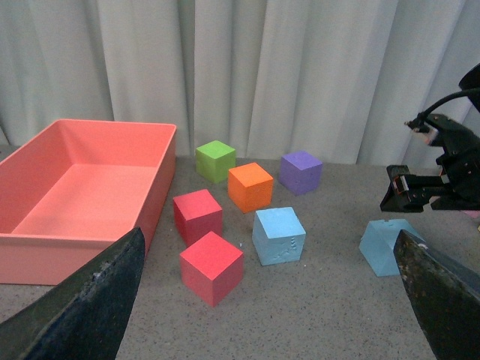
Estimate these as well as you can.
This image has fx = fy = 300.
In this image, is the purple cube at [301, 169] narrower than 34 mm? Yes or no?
No.
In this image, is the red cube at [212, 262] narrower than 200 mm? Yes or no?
Yes.
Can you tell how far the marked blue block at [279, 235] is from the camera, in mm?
422 mm.
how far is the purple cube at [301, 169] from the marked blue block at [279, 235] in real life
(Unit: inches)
7.7 in.
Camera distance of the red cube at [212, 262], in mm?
375 mm.
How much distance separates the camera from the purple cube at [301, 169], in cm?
57.8 cm.
